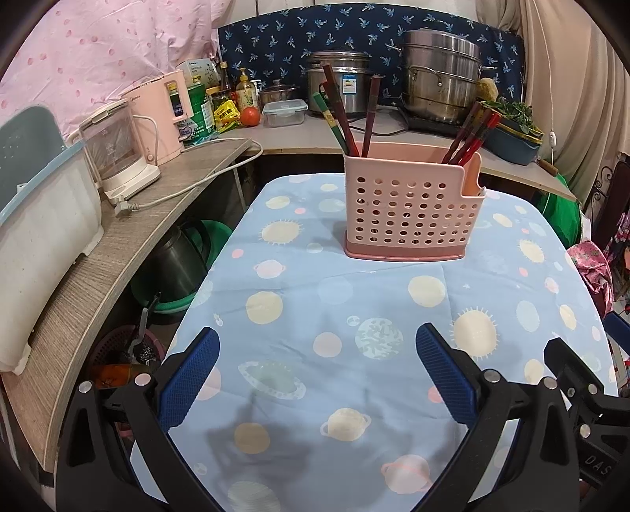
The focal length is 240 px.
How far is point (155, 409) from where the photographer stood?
0.052 meters

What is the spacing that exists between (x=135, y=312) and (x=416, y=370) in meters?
0.703

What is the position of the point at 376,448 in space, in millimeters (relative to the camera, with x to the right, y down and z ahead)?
(55, 172, 161)

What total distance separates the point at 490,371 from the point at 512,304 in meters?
0.275

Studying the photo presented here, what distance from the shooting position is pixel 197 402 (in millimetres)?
197

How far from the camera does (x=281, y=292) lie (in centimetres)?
29.8

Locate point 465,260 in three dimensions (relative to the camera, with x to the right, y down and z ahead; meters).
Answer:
(0.220, 0.008, 0.309)

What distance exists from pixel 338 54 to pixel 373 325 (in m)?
0.820

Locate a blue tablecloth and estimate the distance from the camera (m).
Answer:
(335, 315), 0.270 m

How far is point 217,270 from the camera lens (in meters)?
0.334

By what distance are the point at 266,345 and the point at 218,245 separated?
1.637ft

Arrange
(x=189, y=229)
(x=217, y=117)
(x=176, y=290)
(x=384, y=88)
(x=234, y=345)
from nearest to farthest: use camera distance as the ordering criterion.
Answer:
1. (x=234, y=345)
2. (x=176, y=290)
3. (x=189, y=229)
4. (x=217, y=117)
5. (x=384, y=88)

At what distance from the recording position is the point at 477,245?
1.077ft

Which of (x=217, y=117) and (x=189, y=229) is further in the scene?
(x=217, y=117)

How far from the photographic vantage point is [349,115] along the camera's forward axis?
751mm

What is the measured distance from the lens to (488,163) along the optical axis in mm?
513

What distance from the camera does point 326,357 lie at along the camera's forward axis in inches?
9.24

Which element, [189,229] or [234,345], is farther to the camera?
[189,229]

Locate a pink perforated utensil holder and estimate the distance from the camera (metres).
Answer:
(412, 209), 0.266 metres
